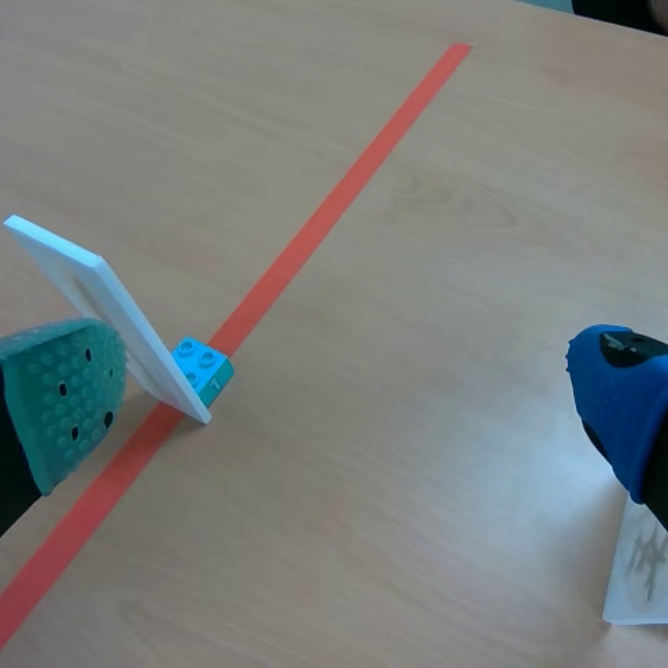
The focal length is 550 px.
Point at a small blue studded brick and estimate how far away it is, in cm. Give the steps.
Location: (209, 369)
Opposite edges: (179, 344), (222, 387)
Apparent size = sqrt((222 - 179)**2 + (387 - 344)**2) = 61 px
True size ~ 3.8 cm
Distance = focal length * true size / apparent size = 550 * 3.8 / 61 = 34.3 cm
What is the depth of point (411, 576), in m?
0.29
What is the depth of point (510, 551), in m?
0.29
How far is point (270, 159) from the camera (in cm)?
45.1
